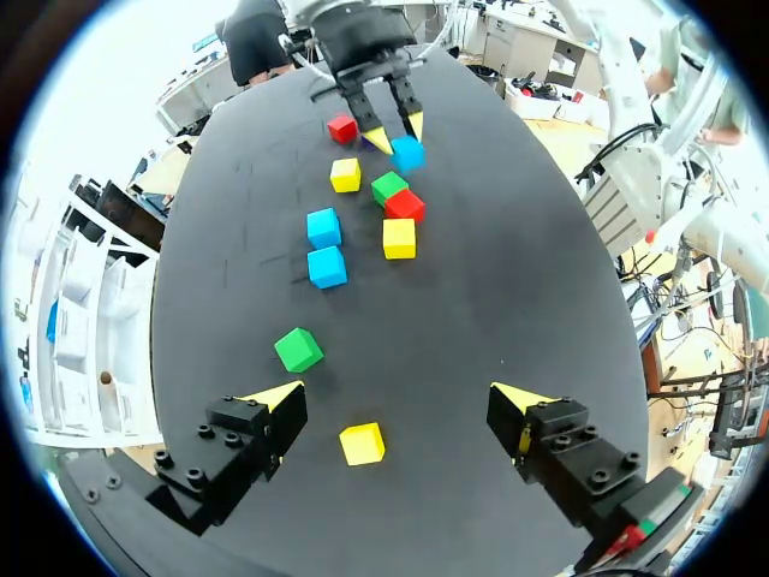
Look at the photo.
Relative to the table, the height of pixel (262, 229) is 0.0cm.
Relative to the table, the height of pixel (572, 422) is 17.3cm.
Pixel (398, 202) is 3.0cm above the table.
